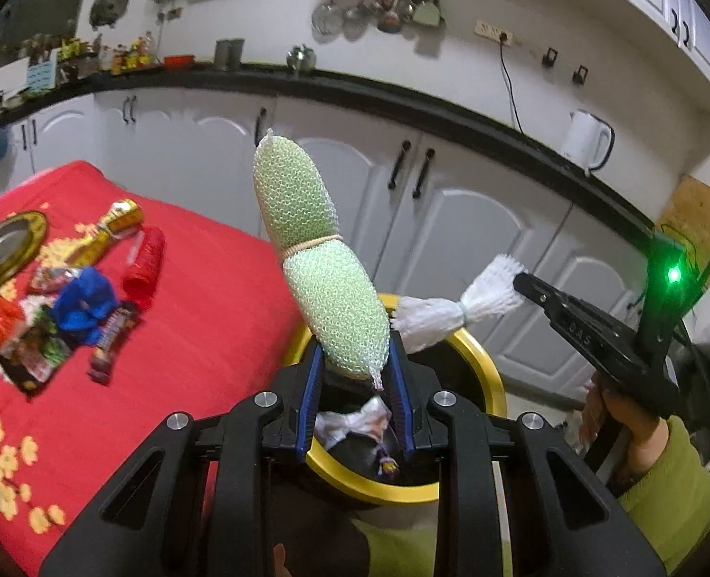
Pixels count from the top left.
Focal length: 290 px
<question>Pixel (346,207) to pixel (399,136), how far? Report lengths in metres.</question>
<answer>0.238 m</answer>
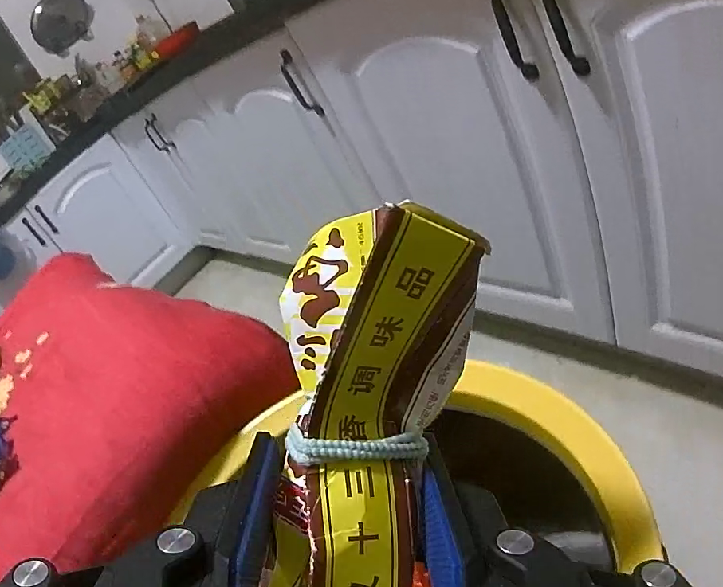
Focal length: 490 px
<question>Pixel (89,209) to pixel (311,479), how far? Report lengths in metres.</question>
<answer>1.799 m</answer>
